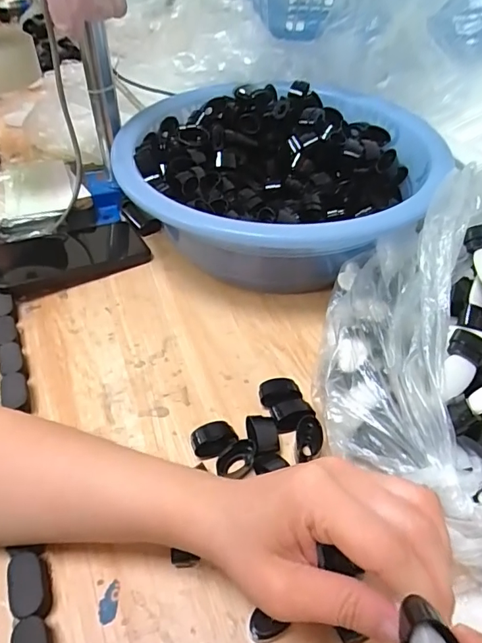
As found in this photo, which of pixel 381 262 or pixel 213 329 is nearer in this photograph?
pixel 381 262

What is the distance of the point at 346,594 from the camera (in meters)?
0.192

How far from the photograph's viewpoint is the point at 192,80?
2.152 feet

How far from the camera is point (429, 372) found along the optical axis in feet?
1.050

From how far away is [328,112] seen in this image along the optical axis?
1.970 ft

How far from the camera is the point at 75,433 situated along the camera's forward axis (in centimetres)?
29.2

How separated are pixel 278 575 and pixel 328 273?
0.314 m

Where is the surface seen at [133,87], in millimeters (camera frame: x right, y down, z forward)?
(-129, -281, 562)

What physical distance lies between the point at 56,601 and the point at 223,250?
11.83 inches

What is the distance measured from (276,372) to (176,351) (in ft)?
0.311

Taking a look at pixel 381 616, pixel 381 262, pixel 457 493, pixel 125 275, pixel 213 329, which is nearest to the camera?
pixel 381 616

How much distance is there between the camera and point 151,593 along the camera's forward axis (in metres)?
0.291

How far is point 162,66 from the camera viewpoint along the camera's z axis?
2.183ft

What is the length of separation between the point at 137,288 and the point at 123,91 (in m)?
0.249

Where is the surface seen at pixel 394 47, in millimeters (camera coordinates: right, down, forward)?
(196, -351, 600)

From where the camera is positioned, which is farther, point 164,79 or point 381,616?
point 164,79

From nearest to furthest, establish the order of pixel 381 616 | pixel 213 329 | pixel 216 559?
pixel 381 616, pixel 216 559, pixel 213 329

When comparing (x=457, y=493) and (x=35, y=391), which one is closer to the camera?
(x=457, y=493)

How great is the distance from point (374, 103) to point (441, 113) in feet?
0.273

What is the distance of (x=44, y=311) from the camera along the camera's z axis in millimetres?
468

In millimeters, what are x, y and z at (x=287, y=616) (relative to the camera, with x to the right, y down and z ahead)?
(20, 125, 198)

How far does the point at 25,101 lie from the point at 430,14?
652 mm

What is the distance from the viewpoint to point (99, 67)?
0.476m
